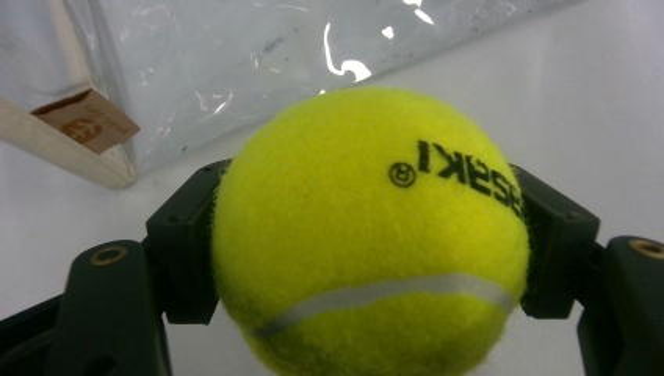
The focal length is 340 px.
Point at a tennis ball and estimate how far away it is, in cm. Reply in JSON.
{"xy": [370, 235], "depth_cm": 5.7}
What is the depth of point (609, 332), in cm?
6.4
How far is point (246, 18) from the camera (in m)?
0.162
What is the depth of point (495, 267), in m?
0.061
